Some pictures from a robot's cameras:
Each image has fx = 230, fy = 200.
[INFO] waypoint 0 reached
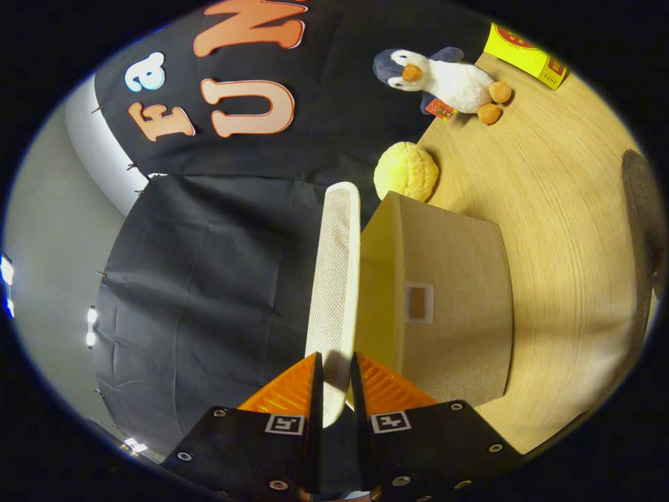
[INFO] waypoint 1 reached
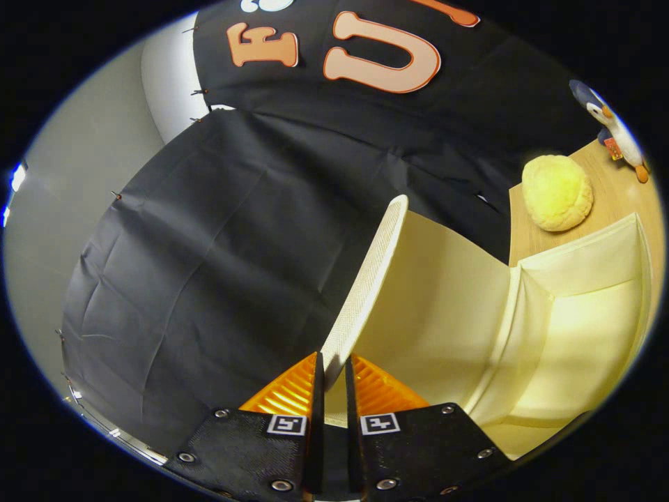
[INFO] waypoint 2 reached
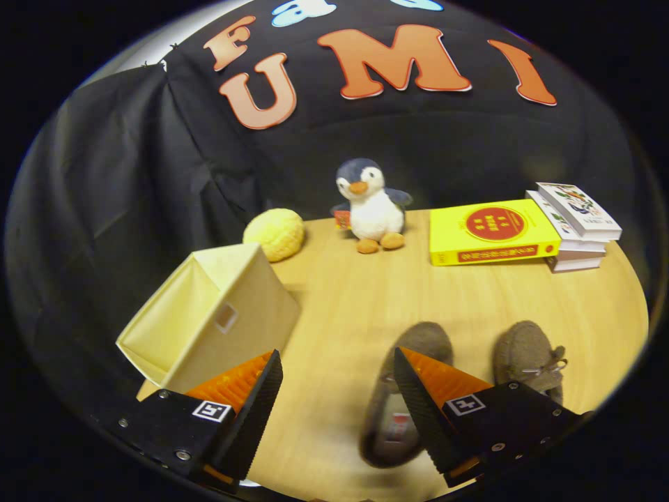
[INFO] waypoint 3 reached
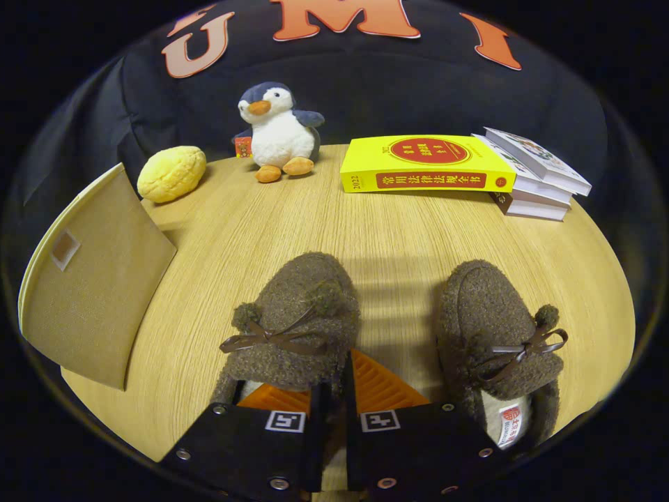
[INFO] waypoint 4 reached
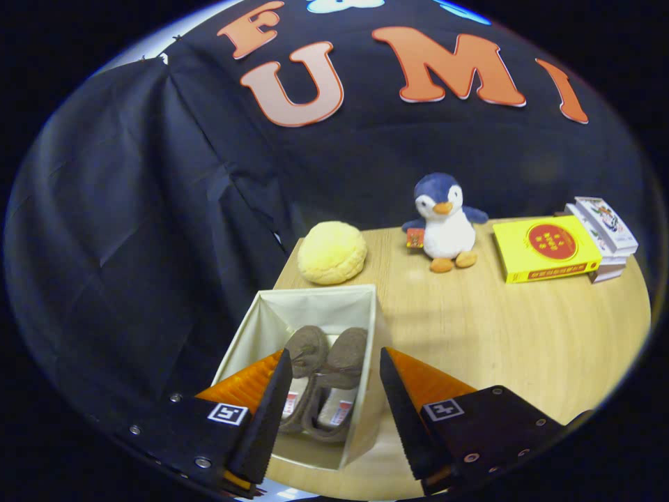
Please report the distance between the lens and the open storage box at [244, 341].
28.9 cm.
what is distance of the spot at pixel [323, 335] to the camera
35.1 cm.
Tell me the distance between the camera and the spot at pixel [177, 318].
59.3 cm.
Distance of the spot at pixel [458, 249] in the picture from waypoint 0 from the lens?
20.8 cm.
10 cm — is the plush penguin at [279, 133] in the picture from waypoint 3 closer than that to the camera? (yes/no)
No.
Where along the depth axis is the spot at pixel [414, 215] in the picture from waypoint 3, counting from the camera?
27.9 cm.
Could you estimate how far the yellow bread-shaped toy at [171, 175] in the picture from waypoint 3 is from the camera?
34.7 cm.
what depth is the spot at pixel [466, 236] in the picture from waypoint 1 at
75.5 cm.
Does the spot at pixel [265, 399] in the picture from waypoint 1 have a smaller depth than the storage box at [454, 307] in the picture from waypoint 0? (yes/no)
Yes.
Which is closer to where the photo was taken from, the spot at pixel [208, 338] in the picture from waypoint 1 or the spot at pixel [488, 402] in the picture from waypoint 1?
The spot at pixel [488, 402] in the picture from waypoint 1.
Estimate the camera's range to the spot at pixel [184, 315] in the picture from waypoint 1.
57.4 cm.
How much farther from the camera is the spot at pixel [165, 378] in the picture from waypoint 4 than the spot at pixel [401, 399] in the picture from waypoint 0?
37.4 cm.
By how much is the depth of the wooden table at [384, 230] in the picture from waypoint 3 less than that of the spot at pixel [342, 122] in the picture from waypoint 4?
28.0 cm.
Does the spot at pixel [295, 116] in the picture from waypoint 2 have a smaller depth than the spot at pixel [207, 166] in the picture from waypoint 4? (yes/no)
Yes.
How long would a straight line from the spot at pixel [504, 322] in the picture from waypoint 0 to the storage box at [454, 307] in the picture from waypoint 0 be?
8.4 cm.
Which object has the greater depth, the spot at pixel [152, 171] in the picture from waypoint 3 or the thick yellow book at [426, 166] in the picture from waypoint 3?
The spot at pixel [152, 171] in the picture from waypoint 3.
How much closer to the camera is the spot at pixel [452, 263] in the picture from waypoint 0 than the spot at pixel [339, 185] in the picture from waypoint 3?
15.3 cm.
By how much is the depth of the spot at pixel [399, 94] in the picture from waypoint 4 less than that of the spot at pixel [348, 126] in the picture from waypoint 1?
31.3 cm.
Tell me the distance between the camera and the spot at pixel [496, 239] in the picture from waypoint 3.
23.2 cm.
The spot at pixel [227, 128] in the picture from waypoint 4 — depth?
65.6 cm.
